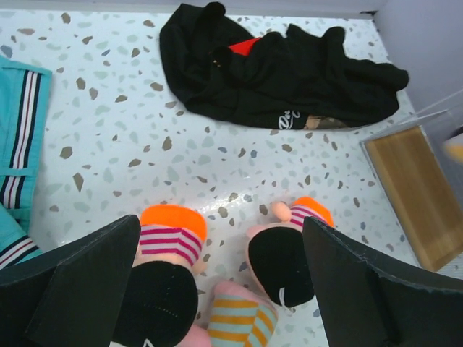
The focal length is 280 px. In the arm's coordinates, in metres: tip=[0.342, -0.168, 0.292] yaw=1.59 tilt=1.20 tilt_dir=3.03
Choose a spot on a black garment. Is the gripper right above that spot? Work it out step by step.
Black garment: at (299, 75)
Going straight down, the gripper lands at: (170, 251)
Error right in the image ≈ 0.203 m
Error up in the image ≈ 0.309 m
Image right, in the arm's axes = (cos(yaw), sin(yaw)) = (cos(1.59), sin(1.59)) = (-0.019, 1.000)
Image up, in the arm's axes = (-sin(yaw), cos(yaw)) = (-1.000, -0.019)
Move = error right * image right + error up * image up = 0.203 * (-0.019, 1.000) + 0.309 * (-1.000, -0.019) = (-0.313, 0.197) m
Target = tip + move = (0.342, -0.168) + (-0.313, 0.197) = (0.029, 0.029) m
Distance to move = sqrt((-0.313)^2 + 0.197^2) = 0.370 m
Lined up (within 0.02 m)? 0.370 >= 0.02, so no
